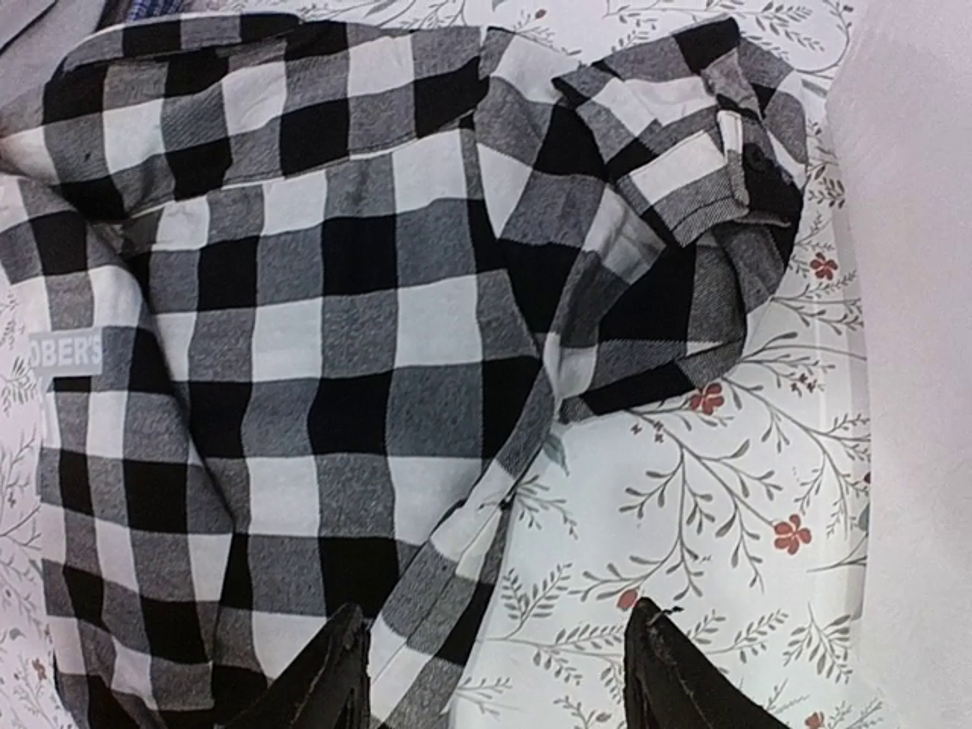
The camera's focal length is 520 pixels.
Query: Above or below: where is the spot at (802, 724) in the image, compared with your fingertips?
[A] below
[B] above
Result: [A] below
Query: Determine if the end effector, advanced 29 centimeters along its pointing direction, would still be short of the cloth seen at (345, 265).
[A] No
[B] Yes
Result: [A] No
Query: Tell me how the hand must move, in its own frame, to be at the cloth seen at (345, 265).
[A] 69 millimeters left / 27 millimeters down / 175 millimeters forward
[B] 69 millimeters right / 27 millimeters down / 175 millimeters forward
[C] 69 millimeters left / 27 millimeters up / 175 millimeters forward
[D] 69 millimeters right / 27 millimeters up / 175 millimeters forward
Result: [C] 69 millimeters left / 27 millimeters up / 175 millimeters forward
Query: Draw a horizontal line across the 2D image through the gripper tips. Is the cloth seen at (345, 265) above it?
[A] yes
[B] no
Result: [A] yes
